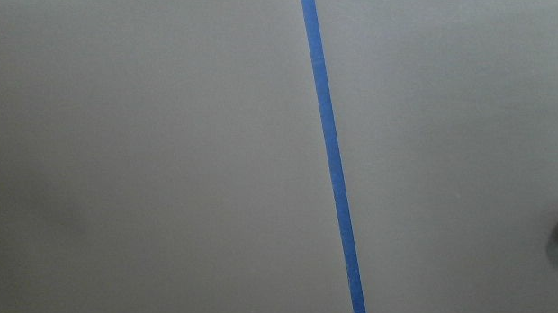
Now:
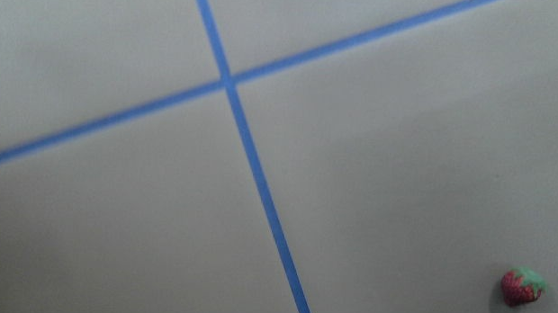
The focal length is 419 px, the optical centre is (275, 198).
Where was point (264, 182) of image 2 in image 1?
[322, 66]
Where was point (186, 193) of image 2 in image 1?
[228, 66]
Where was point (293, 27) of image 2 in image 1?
out of view
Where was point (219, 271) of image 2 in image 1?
[255, 164]
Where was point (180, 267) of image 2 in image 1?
[210, 154]
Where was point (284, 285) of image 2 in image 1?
[328, 191]
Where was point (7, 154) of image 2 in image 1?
out of view
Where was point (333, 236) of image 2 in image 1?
[392, 143]
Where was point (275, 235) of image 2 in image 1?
[326, 131]
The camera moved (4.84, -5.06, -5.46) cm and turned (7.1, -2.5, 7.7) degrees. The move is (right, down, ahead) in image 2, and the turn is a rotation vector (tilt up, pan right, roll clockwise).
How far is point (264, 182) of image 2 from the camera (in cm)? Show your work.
In image 1: (322, 66)
Lens distortion: small
With the camera's turn undone = (322, 66) rotated by (-7.1, 2.5, -7.7) degrees = (325, 114)
Parallax in y = 114 - 182 = -68 px
Pixels from centre = 114 - 198 = -84 px
Depth = (focal length * move down - pixels from centre * move ahead) / parallax = (419 * (-5.06) - (-84) * (-5.46)) / (-68) = (-2120.14 - 458.64) / (-68) = -2578.78 / (-68) = 37.9 cm
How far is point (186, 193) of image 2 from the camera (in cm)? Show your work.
In image 1: (228, 66)
Lens distortion: small
With the camera's turn undone = (228, 66) rotated by (-7.1, 2.5, -7.7) degrees = (234, 127)
Parallax in y = 127 - 193 = -66 px
Pixels from centre = 127 - 198 = -71 px
Depth = (focal length * move down - pixels from centre * move ahead) / parallax = (419 * (-5.06) - (-71) * (-5.46)) / (-66) = (-2120.14 - 387.66) / (-66) = -2507.8 / (-66) = 38.0 cm
